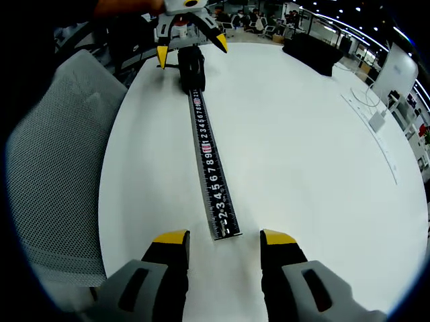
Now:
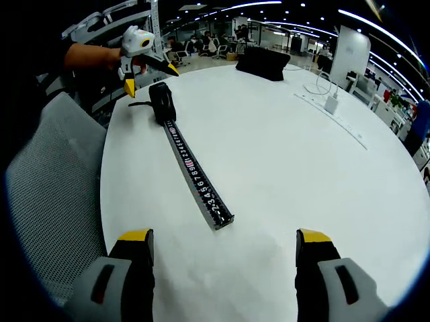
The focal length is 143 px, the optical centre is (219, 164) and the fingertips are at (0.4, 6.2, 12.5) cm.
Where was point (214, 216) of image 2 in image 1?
[218, 225]
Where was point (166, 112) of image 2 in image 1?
[194, 79]
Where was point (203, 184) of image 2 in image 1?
[216, 180]
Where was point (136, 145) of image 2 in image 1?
[154, 110]
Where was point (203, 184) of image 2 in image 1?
[217, 180]
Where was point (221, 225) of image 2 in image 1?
[223, 237]
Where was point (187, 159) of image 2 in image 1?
[205, 142]
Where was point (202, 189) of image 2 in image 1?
[214, 186]
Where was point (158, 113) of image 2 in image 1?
[185, 78]
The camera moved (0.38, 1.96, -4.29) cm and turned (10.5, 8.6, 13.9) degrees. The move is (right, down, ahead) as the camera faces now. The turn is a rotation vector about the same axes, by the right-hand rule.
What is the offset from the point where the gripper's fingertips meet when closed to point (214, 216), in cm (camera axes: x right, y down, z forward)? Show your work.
Match in image 1: (218, 225)
Lens distortion: small
Without the rotation = (218, 225) rotated by (-10.5, -8.6, -13.9) degrees = (215, 260)
Parallax in y = 260 - 216 = 44 px
Pixels from centre = 260 - 164 = 96 px
Depth = (focal length × move down - pixels from centre × move ahead) / parallax = (143 × 1.96 - 96 × (-4.29)) / 44 = (280.28 - (-411.84)) / 44 = 692.12 / 44 = 15.7 cm
Right of the camera ≈ -0.7 cm
Down from the camera ≈ 5.9 cm
From the fingertips = (right, down, depth) - fingertips = (-0.7, 5.9, 15.7) - (0.4, 6.2, 12.5) = (-1.1, -0.3, 3.2) cm
If I closed now, would that point be between the fingertips? no
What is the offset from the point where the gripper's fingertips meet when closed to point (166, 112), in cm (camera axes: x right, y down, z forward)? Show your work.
Match in image 1: (194, 79)
Lens distortion: too large to triangulate
Estimated depth ≈ 26.7 cm
Right of the camera ≈ -11.1 cm
Down from the camera ≈ -10.9 cm
From the fingertips = (right, down, depth) - fingertips = (-11.1, -10.9, 26.7) - (0.4, 6.2, 12.5) = (-11.5, -17.1, 14.2) cm
If I closed now, would that point be between the fingertips? no
